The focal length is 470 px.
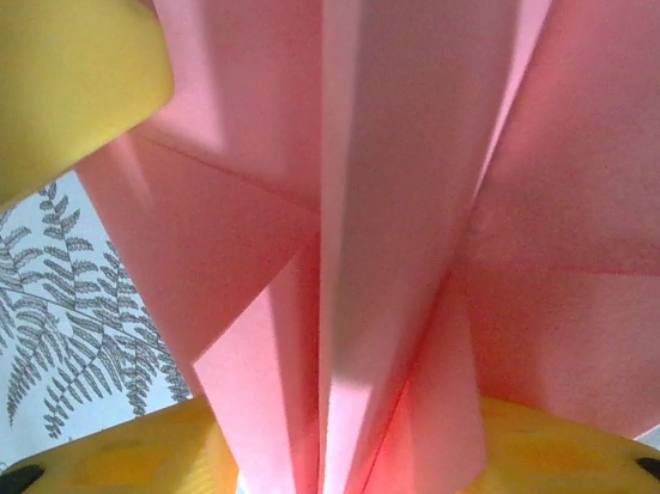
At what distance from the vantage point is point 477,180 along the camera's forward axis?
0.082 meters

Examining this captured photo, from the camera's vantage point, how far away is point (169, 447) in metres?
0.070

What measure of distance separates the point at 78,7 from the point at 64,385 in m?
0.131

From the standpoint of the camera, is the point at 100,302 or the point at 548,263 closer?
the point at 548,263

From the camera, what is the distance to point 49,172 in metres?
0.058

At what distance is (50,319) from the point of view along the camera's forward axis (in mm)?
150

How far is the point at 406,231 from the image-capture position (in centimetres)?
7.4

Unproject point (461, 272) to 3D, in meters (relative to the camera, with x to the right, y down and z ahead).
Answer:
(0.025, 0.005, 0.088)

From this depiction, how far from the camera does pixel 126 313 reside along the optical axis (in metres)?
0.134

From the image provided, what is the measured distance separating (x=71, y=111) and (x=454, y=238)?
0.063 meters

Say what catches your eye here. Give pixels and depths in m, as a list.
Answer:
- plane [399, 187]: 0.071 m

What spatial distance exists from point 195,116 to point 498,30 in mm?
62

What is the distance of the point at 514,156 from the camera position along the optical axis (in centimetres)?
8.1

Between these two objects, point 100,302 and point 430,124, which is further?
point 100,302

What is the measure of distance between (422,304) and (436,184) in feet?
0.070

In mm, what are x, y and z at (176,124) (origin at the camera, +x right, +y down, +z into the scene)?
(-33, -26, 100)

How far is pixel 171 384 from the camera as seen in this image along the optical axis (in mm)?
131
